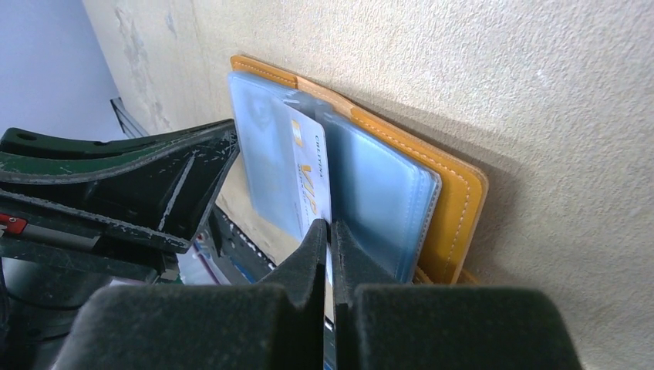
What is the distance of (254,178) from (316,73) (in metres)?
0.084

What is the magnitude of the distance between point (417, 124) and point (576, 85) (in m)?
0.047

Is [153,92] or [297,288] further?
[153,92]

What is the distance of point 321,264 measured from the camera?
0.092 meters

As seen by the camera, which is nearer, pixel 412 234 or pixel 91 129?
pixel 412 234

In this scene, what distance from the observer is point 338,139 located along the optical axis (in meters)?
0.130

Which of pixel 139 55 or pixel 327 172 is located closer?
pixel 327 172

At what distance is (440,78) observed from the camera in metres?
0.101

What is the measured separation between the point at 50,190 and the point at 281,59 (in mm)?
126

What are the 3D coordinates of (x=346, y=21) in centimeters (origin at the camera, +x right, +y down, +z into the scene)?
(0.5, -6.1, 12.0)

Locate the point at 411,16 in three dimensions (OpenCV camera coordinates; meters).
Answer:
(0.024, -0.052, 0.100)

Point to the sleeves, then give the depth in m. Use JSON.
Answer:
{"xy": [373, 189], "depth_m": 0.123}

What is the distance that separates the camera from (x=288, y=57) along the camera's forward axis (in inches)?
6.09

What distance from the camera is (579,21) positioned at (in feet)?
0.234

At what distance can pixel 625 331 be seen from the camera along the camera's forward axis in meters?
0.091

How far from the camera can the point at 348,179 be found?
0.133 m

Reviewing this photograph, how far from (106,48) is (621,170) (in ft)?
1.904

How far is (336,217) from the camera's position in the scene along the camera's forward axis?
0.490 feet
